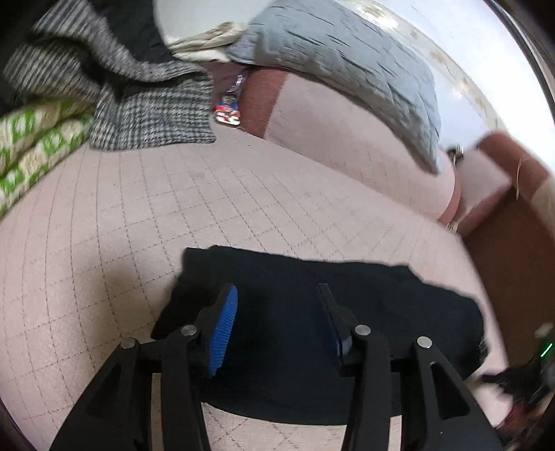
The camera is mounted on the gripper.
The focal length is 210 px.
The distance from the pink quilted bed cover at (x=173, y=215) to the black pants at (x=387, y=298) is 28.1 cm.
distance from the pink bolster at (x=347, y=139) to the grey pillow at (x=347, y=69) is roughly 18.0 cm
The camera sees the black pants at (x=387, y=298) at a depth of 23.9 cm.
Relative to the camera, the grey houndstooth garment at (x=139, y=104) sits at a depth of 27.4 cm.
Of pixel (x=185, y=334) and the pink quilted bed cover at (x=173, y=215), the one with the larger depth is the pink quilted bed cover at (x=173, y=215).
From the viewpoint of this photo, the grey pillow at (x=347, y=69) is 36.8 cm away.
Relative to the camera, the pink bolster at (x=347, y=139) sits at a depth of 47.1 cm.
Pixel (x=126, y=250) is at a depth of 17.0 cm.
